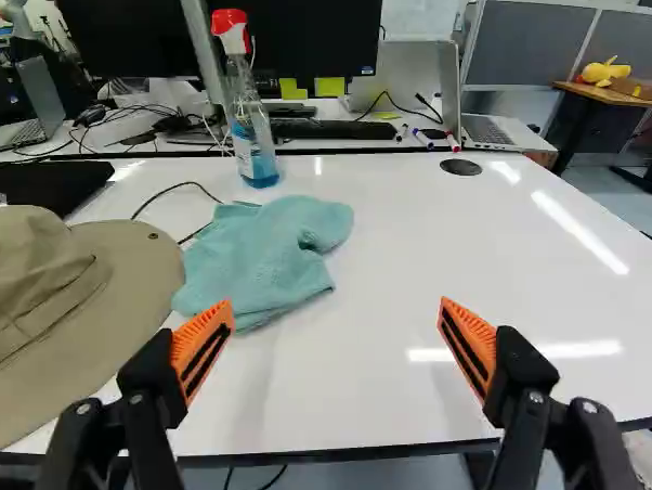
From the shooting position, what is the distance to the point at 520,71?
6.959 ft

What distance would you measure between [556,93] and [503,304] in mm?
3332

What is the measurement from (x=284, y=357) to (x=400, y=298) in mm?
140

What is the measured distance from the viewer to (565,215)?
1.400 feet

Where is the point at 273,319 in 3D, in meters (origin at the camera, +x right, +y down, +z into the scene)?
(-0.054, 0.077, 0.268)

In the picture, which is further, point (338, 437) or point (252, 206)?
point (252, 206)

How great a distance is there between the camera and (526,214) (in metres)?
0.428

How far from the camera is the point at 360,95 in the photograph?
33.29 inches

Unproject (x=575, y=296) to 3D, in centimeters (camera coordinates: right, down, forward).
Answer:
(29.2, 6.0, 28.9)

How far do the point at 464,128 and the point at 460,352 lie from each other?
0.801 m

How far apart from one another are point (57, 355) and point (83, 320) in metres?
0.036

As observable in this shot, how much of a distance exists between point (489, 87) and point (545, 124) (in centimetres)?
92.8

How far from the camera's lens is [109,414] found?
4.13 inches

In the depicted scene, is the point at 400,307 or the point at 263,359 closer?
the point at 263,359

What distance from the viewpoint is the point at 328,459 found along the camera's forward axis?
177 mm

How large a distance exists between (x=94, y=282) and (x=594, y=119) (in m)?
3.652

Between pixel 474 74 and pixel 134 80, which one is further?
pixel 474 74

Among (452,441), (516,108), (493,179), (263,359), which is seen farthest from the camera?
(516,108)

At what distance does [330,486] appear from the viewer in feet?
2.184

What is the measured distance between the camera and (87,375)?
213mm

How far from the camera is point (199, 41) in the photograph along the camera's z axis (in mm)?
469

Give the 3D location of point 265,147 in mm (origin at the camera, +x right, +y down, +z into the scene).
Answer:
(-106, -171, 464)

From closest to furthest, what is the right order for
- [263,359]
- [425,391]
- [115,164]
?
[425,391], [263,359], [115,164]
